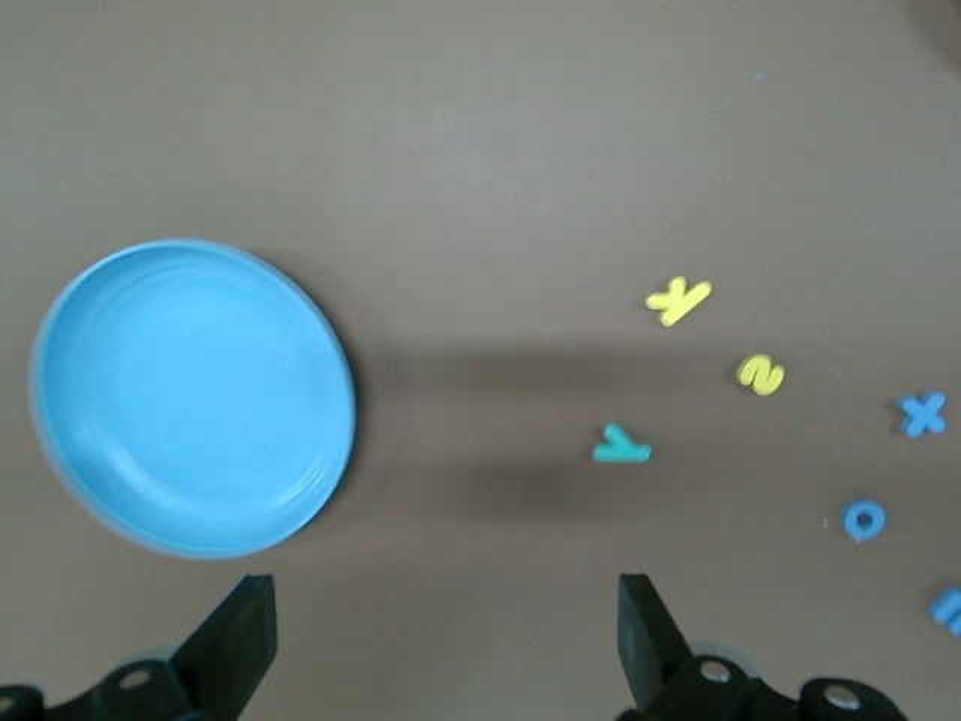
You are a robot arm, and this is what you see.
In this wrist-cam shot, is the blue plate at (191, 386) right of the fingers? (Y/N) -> N
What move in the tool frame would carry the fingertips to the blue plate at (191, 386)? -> 17.6 cm to the left, 3.2 cm up, 20.6 cm forward
